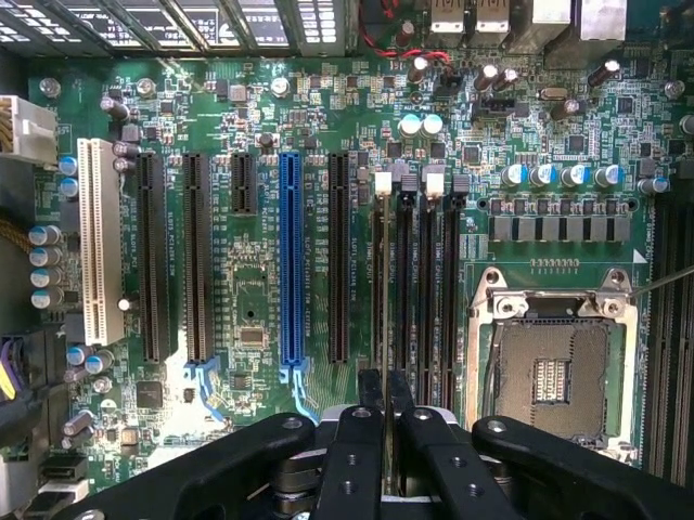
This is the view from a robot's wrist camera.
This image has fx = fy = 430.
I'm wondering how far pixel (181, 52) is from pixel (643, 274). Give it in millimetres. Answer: around 223 millimetres
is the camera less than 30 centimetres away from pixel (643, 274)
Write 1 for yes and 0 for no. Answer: 1
